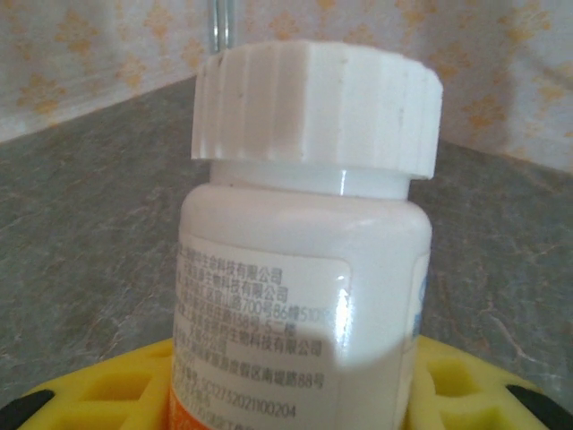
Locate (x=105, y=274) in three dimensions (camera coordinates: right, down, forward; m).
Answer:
(-0.139, 0.046, 0.276)

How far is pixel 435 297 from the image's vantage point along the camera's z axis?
285 millimetres

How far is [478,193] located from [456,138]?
7.52 inches

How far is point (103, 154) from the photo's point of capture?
41.5cm

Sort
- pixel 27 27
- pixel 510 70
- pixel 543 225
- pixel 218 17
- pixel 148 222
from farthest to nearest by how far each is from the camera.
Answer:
pixel 218 17
pixel 510 70
pixel 27 27
pixel 543 225
pixel 148 222

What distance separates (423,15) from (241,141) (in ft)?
1.885

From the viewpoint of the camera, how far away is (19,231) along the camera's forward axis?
30.4cm

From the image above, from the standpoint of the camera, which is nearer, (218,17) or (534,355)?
(534,355)

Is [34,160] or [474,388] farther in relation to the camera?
[34,160]

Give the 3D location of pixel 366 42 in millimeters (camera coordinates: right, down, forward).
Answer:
(136, -279, 564)

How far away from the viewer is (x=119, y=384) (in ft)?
0.223

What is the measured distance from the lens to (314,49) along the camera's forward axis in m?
0.048

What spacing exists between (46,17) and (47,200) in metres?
0.241

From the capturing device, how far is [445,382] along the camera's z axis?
6.7 centimetres

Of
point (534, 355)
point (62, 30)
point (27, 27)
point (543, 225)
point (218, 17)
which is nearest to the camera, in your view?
point (534, 355)

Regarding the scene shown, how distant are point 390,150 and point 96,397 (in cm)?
6.7

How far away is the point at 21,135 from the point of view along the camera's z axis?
1.428 feet

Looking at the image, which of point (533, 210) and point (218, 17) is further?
point (218, 17)

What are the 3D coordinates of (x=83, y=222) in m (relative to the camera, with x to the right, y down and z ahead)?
(-0.182, 0.006, 0.320)

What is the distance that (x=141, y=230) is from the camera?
31.8cm

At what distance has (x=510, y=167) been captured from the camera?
47.7 centimetres

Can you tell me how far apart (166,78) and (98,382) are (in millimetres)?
631

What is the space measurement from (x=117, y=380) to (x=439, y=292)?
0.276 m
